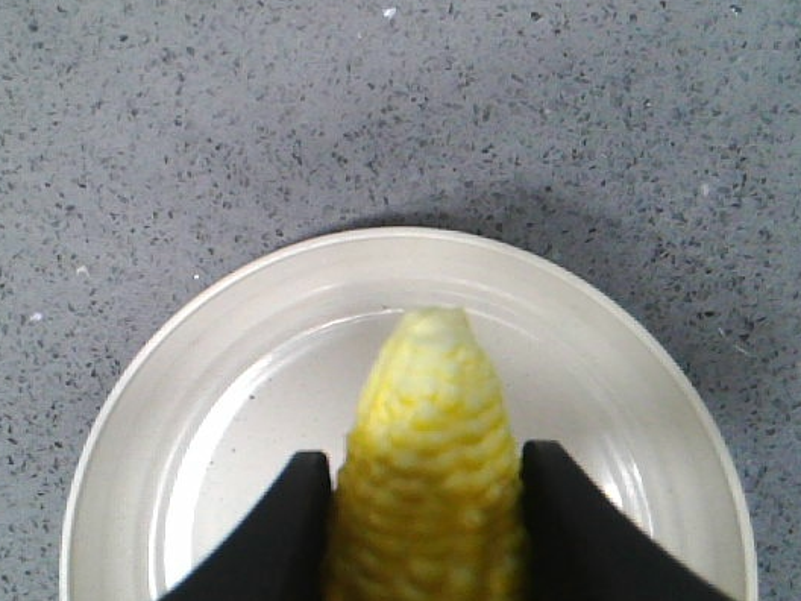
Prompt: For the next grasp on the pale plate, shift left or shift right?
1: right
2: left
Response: 2

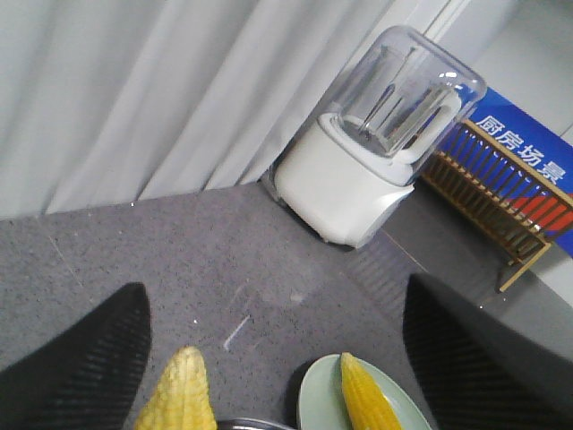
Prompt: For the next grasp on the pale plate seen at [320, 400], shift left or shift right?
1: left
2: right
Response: 2

